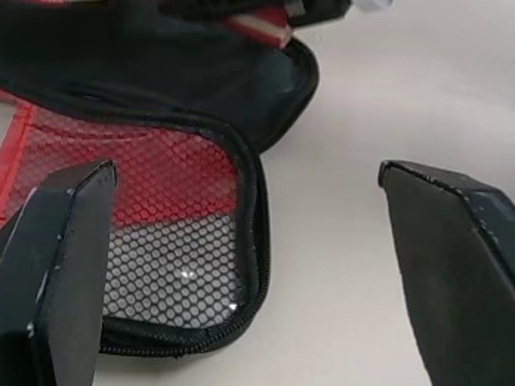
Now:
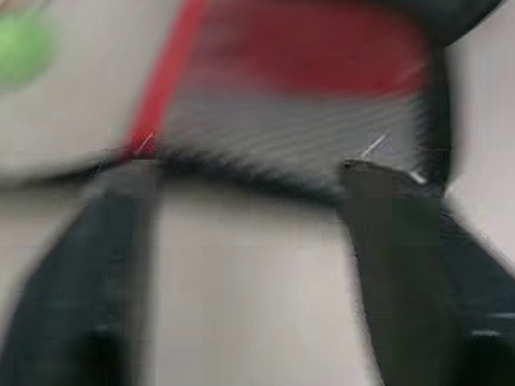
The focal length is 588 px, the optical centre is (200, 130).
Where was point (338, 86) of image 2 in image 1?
[158, 213]
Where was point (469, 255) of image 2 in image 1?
on the gripper
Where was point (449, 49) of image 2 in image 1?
[259, 163]
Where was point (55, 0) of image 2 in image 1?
out of view
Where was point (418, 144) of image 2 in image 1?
[233, 264]
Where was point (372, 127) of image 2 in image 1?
[191, 253]
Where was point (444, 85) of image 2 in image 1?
[256, 199]
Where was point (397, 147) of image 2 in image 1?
[215, 272]
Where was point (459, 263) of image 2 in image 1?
on the gripper
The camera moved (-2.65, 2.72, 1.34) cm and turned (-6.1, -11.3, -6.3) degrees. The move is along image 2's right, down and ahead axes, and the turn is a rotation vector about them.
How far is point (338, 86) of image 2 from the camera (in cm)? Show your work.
Same point in image 1: (158, 213)
Lens distortion: small
Without the rotation = (158, 213) rotated by (6.1, 11.3, 6.3) degrees = (269, 151)
Parallax in x = 269 − 338 = -69 px
Pixels from centre = 269 − 200 = 69 px
Depth = (focal length × move right − pixels from centre × move ahead) / parallax = (588 × (-2.65) − 69 × 1.34) / (-69) = (-1558.2 − 92.46) / (-69) = -1650.66 / (-69) = 23.9 cm
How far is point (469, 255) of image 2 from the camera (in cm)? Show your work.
Same point in image 1: it moves with the camera, so can't triangulate
Estimated depth ≈ 7.4 cm
